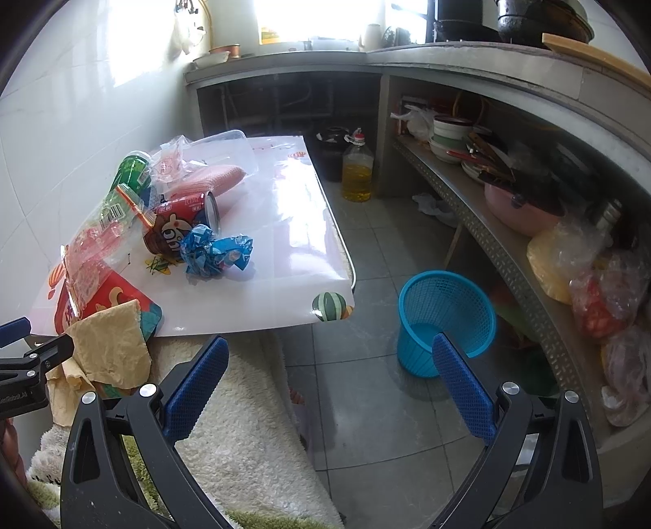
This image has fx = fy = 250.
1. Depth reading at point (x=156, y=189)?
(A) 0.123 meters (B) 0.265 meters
(B)
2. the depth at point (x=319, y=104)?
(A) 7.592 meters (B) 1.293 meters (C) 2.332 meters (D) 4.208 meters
(B)
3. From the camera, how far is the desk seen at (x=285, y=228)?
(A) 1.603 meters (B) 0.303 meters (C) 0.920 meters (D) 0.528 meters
(B)
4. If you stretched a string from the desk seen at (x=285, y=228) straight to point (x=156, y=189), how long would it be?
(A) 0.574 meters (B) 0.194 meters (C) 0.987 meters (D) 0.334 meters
(B)
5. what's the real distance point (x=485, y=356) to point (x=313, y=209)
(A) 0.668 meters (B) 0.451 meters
(A)
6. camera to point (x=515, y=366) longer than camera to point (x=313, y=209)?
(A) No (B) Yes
(B)
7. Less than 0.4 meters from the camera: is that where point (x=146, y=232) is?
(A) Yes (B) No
(A)
